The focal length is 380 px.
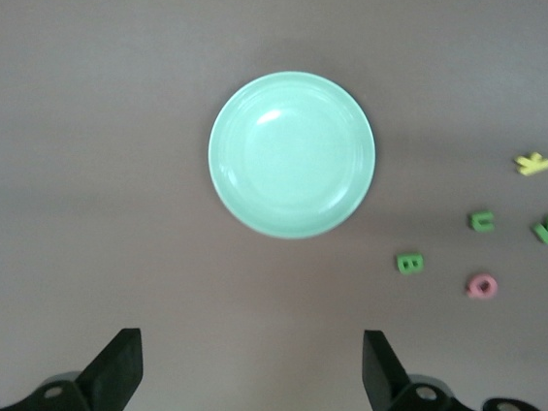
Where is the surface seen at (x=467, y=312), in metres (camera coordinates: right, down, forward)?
(0.268, 0.148, 0.514)

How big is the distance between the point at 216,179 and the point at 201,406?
378mm

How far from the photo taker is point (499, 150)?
0.453m

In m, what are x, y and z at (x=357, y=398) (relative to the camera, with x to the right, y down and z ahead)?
(0.127, 0.295, 0.567)

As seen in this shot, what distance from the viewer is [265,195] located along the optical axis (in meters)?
0.488

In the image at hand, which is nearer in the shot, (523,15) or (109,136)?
(523,15)

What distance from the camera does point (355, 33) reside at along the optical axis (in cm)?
43.1

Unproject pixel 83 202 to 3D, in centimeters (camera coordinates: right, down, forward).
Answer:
(-26.1, -0.5, 51.5)

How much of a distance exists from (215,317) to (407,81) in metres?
0.407

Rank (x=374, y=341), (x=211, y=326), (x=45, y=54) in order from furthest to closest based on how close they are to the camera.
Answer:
(x=211, y=326) → (x=45, y=54) → (x=374, y=341)

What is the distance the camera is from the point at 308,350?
551 millimetres

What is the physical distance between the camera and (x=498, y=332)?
519 mm

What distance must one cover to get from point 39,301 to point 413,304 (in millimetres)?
551

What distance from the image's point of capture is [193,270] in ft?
1.739

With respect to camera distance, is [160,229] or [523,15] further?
[160,229]

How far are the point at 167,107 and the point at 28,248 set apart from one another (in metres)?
0.298

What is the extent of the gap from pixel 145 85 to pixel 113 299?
0.310m

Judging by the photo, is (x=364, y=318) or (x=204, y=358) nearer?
(x=364, y=318)

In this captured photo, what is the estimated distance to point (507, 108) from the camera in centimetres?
43.9

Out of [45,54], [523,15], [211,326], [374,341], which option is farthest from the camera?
[211,326]

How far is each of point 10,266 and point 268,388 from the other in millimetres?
428

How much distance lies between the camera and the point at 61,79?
47.2 centimetres

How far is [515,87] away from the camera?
0.433m
